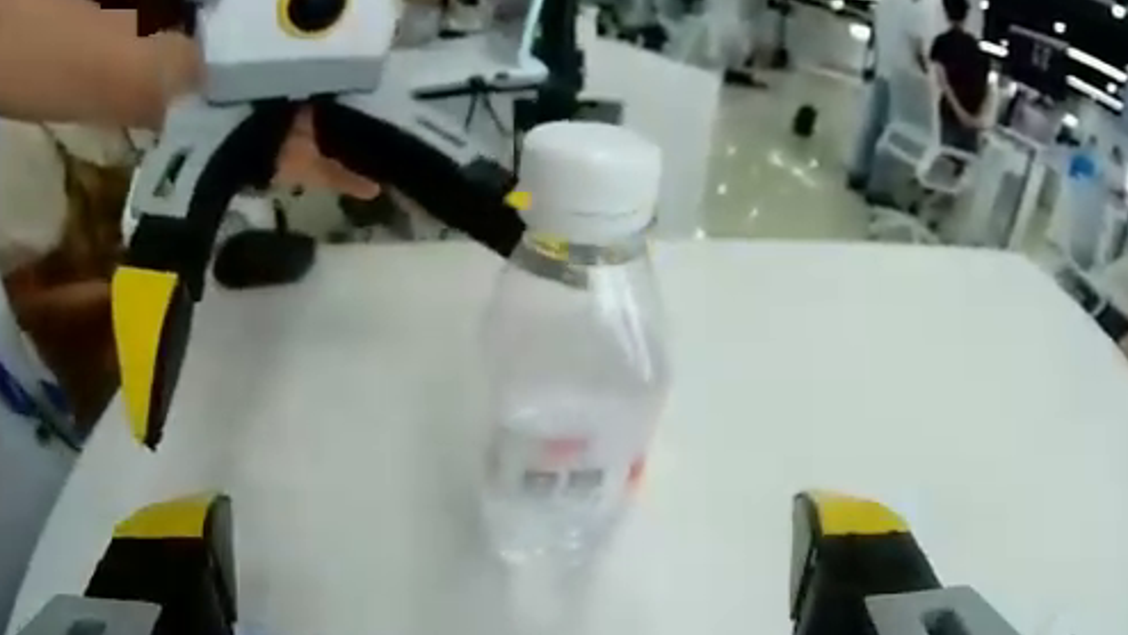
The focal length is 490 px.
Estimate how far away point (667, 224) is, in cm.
205.1
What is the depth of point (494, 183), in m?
0.194
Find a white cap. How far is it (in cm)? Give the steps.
Location: (590, 174)
Endpoints: (520, 168), (657, 197)
Span in the image = sqrt((657 - 520)^2 + (197 - 168)^2) = 140 px
Real span: about 3.3 cm
Distance from the camera = focal length * real span / span in the image = 490 * 3.3 / 140 = 11.6 cm
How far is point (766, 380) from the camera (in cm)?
28.8
